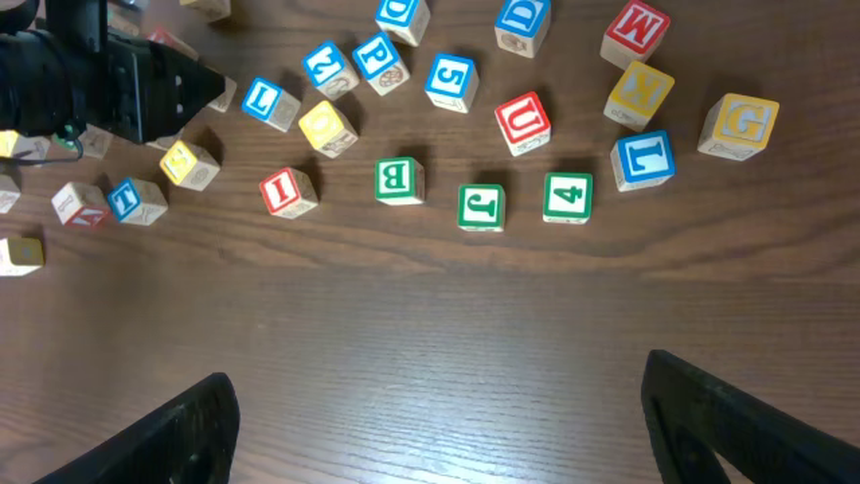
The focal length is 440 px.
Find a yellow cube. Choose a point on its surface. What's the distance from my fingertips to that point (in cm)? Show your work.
Where the fingertips would meet: at (424, 400), depth ≈ 9.5 cm
Yellow cube: at (742, 116), depth ≈ 26.5 cm
Ahead = object depth - fingertip depth = 26.5 - 9.5 = 17.0 cm
Right of the fingertips ≈ 19.5 cm
Down from the fingertips ≈ -11.1 cm
Distance = sqrt(ahead^2 + right^2 + down^2) = sqrt(17.0^2 + 19.5^2 + (-11.1)^2) = 28.2 cm
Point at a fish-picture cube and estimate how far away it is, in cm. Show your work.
Location: (452, 81)
Edges: (446, 108), (459, 56)
Size in pixels = sqrt((459 - 446)^2 + (108 - 56)^2) = 54 px
True size ≈ 3.8 cm
Distance from the camera = focal length * true size / size in pixels = 440 * 3.8 / 54 = 31.0 cm
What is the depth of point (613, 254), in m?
0.31
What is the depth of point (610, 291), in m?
0.30
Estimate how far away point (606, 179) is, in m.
0.31
